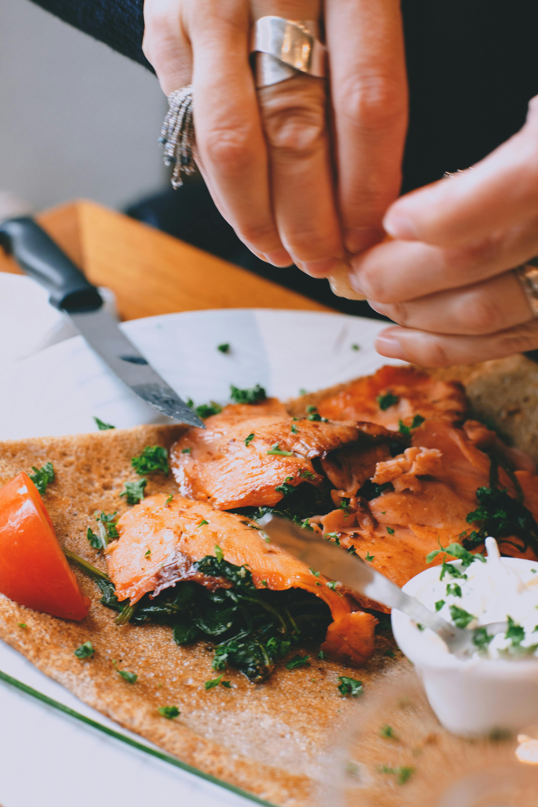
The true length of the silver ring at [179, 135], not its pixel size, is 3.1 centimetres.
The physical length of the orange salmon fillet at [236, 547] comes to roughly 9.7 centimetres.
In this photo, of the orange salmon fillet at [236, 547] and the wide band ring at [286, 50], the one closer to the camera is the wide band ring.
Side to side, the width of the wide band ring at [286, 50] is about 2.0 centimetres.
